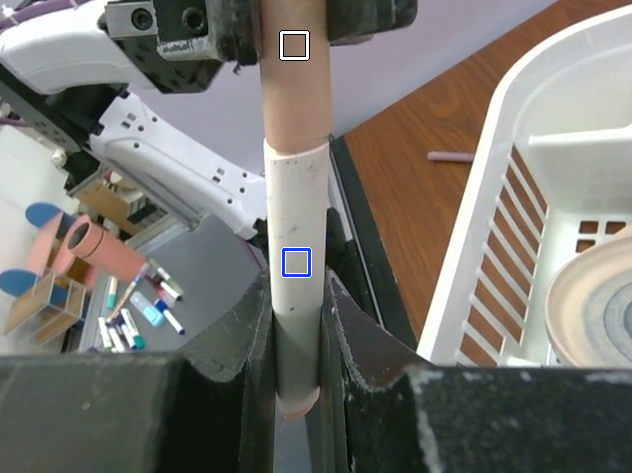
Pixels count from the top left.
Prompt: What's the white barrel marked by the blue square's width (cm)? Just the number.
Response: 1.2

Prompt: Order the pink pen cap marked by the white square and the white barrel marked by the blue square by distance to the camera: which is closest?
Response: pink pen cap

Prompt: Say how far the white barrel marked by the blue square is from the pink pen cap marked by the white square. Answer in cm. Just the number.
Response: 4.5

